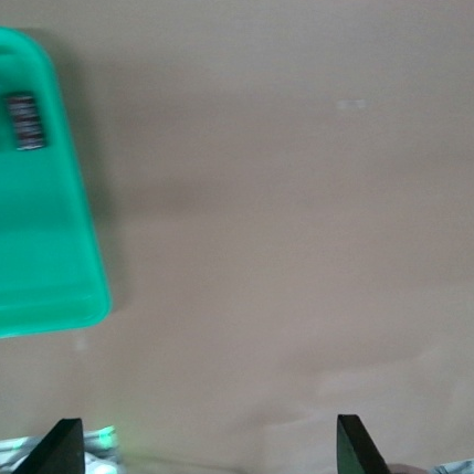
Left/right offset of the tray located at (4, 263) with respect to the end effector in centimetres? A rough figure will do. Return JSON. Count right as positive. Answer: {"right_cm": -27}
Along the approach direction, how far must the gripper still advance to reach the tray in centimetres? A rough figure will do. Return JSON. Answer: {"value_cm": 34}
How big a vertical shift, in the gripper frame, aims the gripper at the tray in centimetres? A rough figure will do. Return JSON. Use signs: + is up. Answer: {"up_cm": 3}
